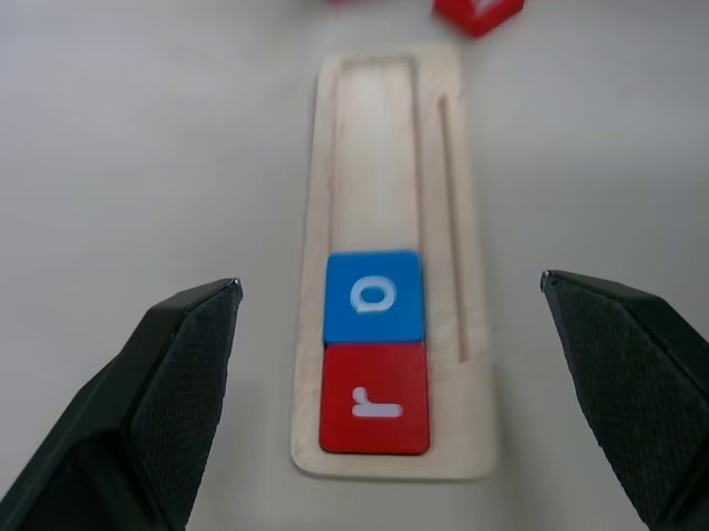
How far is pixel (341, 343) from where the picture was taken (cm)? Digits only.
14

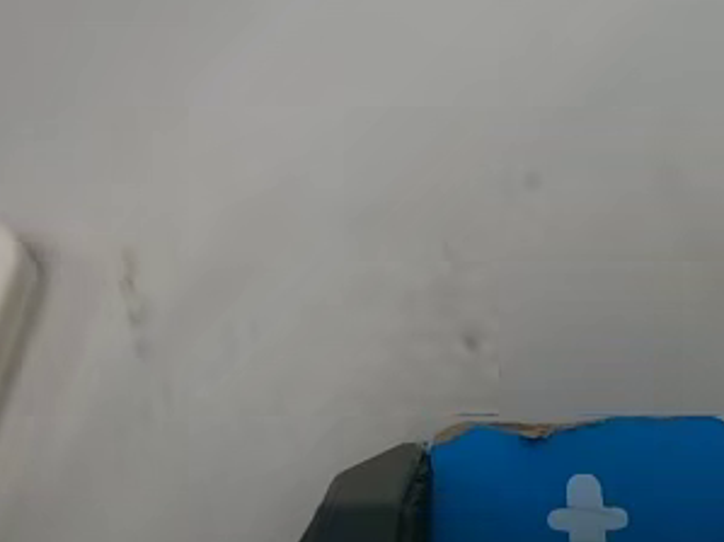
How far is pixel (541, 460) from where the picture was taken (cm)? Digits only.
9

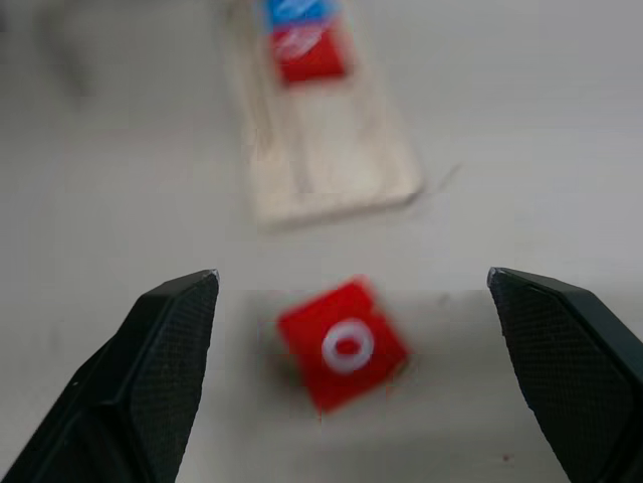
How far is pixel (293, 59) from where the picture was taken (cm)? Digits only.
18

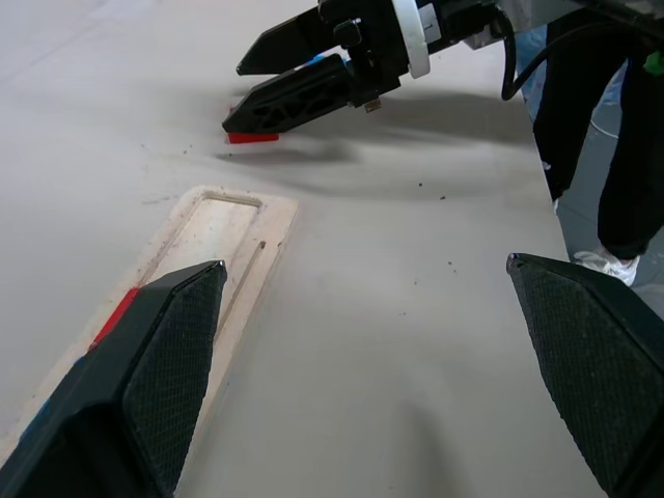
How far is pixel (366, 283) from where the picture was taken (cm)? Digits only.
18

